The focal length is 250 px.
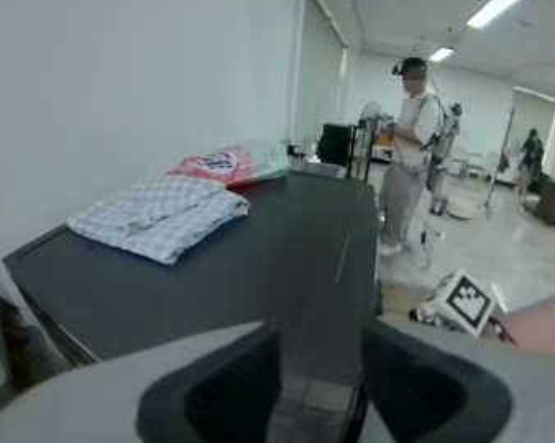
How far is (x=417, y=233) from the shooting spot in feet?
8.297

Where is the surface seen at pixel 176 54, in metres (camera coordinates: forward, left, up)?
(0.758, 0.382, 0.588)

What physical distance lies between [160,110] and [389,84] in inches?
175.72

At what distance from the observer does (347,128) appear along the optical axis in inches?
115.10

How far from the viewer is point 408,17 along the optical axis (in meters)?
2.603

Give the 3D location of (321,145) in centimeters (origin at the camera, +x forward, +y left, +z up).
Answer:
(308.6, -55.9, 99.9)

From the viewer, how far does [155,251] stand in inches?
12.32

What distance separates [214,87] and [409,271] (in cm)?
201.6

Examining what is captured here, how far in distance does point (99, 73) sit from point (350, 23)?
4.195 m

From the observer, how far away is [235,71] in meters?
1.116

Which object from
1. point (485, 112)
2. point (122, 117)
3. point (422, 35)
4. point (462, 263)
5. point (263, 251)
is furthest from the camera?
point (485, 112)

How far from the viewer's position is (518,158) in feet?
11.788

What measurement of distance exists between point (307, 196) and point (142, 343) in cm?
39.8

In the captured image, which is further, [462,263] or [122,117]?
[462,263]

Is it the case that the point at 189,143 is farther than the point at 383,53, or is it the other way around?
the point at 383,53

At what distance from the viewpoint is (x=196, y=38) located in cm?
80.8

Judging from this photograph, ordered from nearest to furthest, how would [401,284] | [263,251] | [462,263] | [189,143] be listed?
[263,251] → [189,143] → [401,284] → [462,263]

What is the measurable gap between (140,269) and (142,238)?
4.6 centimetres

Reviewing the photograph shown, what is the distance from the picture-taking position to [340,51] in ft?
12.330

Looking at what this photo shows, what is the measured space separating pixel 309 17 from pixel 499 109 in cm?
424.3

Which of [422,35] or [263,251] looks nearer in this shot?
[263,251]

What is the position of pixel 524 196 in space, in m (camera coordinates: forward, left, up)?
(3.533, -4.936, 0.399)

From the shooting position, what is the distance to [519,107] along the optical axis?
3.206 meters
